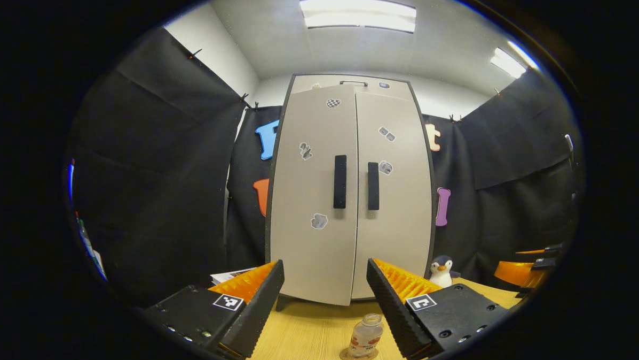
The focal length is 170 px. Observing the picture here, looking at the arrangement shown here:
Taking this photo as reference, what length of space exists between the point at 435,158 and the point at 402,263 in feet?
3.246

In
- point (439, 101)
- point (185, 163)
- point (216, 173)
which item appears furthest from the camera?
point (439, 101)

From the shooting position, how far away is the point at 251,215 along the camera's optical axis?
0.987 m

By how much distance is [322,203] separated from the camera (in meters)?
0.418

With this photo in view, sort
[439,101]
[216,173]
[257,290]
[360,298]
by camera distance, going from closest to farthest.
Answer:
[257,290] → [360,298] → [216,173] → [439,101]

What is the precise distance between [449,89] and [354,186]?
275.4 cm

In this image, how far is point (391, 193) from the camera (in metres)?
0.410

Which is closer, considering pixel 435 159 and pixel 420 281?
pixel 420 281

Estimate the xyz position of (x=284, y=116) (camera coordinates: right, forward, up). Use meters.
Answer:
(-0.122, 0.541, 0.245)

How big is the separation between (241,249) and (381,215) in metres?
0.935

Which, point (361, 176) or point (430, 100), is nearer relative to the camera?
point (361, 176)

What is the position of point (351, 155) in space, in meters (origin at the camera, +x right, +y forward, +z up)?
(0.081, 0.425, 0.070)

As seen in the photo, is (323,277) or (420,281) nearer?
(420,281)

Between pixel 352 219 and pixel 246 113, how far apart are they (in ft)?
4.446

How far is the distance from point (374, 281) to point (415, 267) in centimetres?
37.6

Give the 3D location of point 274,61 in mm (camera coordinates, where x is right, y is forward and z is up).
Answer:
(-675, 1834, 1933)

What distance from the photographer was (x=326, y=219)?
1.331ft

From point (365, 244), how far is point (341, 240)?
63 millimetres

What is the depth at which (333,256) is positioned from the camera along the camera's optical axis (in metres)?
0.377

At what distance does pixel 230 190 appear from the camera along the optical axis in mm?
1035

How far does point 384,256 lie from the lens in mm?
372

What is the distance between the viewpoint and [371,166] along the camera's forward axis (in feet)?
1.291

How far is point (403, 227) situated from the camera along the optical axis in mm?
392
